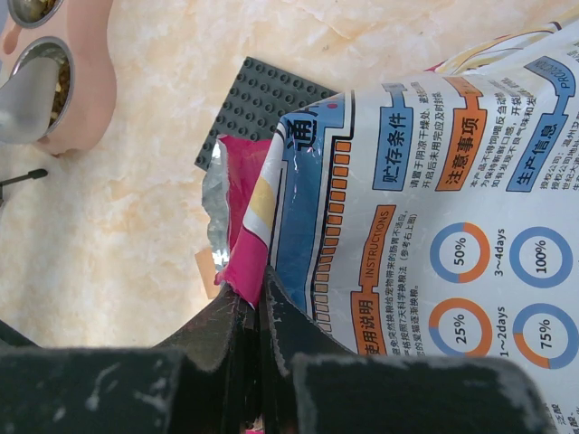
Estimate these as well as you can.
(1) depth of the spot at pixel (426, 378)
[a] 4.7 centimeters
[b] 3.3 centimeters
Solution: b
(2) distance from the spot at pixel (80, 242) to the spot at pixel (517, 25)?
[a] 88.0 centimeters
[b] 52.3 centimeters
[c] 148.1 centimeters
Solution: b
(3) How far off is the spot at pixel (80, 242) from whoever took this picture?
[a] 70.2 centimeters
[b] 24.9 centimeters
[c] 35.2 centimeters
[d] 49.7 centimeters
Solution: d
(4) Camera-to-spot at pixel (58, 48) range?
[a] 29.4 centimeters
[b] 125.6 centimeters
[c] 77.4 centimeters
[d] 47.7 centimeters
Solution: d
